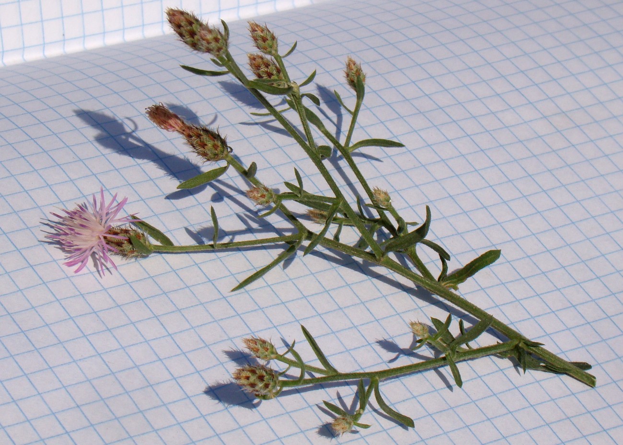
[request] Work out whether the hairy flower bud at pixel <197, 32> or pixel <81, 307> is the more distant one.
[reply] Pixel <81, 307>.
[request] Work out whether the narrow green leaf at pixel <268, 266> or pixel <87, 147> is the more distant one.
[reply] Pixel <87, 147>.
[request] Work out whether pixel <365, 40> or pixel <331, 291> is the more distant one.
[reply] Pixel <365, 40>.
[request] Length of the straight line joining the hairy flower bud at pixel <197, 32> and the narrow green leaf at pixel <268, 266>?
[reply] 4.9 centimeters.
[request] How far apart, point to point, are pixel <87, 147> and pixel <331, 291>?
[reply] 6.6 centimeters.
